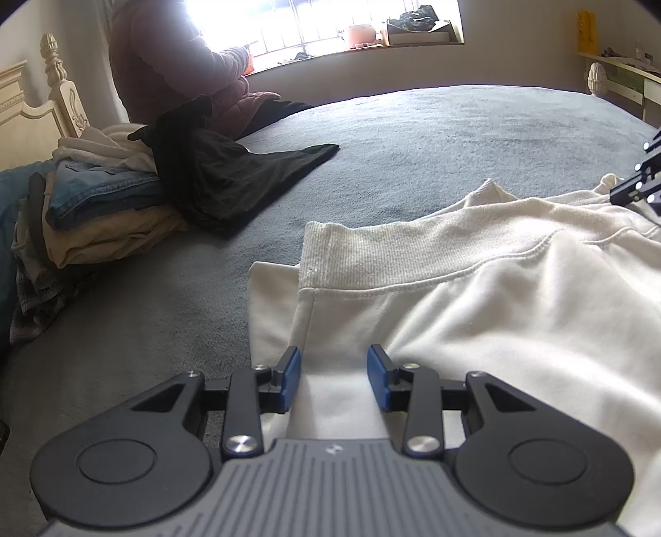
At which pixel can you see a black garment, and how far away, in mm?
(223, 177), 382 mm

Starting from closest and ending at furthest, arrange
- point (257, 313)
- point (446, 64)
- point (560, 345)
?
point (560, 345), point (257, 313), point (446, 64)

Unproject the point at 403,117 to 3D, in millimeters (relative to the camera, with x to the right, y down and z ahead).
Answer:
(129, -298, 488)

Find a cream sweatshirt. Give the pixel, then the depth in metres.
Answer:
(495,310), 0.137 metres

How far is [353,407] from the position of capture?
131 mm

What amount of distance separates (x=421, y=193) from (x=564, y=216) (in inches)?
5.33

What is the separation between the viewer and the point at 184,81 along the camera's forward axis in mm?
528

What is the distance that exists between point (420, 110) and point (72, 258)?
61.2cm

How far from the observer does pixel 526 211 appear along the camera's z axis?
18.7 centimetres

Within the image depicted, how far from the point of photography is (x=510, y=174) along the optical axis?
277 mm

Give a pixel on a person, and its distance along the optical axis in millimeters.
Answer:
(173, 70), 491 millimeters

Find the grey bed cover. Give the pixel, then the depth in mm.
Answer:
(413, 144), 374 mm

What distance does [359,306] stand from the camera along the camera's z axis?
0.163 m

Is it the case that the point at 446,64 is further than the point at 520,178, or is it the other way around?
the point at 446,64

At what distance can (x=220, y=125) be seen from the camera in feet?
2.191

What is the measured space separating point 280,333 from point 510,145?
0.381 m

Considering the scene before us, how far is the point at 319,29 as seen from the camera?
5.218ft

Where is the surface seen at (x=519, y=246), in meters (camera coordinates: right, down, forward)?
(0.114, -0.022, 0.161)

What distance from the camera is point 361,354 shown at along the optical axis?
148mm

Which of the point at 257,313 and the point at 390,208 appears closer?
the point at 257,313

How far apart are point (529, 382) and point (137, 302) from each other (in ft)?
1.010
